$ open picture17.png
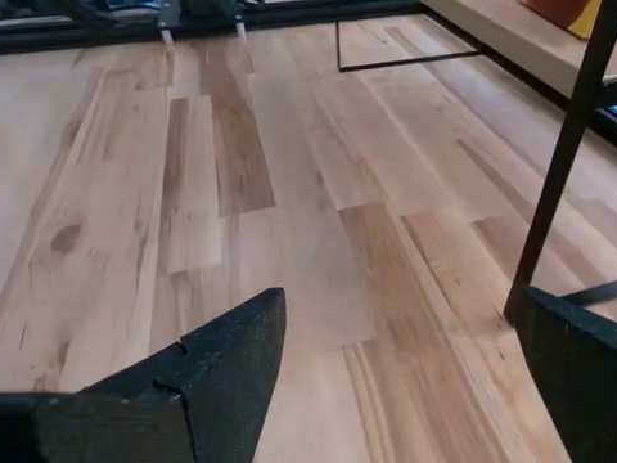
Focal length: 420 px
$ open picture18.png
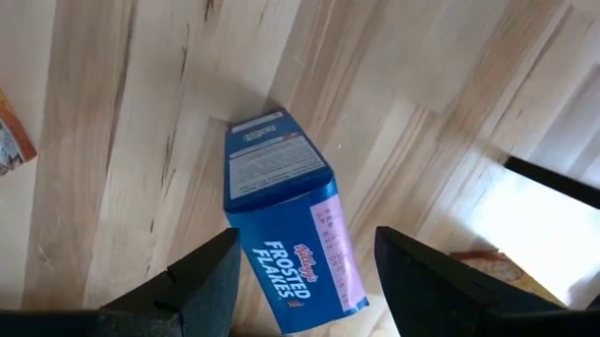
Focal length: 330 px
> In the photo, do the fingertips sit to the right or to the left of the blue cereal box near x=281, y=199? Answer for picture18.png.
Right
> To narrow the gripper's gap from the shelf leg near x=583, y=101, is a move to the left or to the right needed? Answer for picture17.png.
Right
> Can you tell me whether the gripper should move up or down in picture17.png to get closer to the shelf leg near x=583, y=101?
Up
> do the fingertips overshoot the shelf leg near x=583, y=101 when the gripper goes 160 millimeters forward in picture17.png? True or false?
True
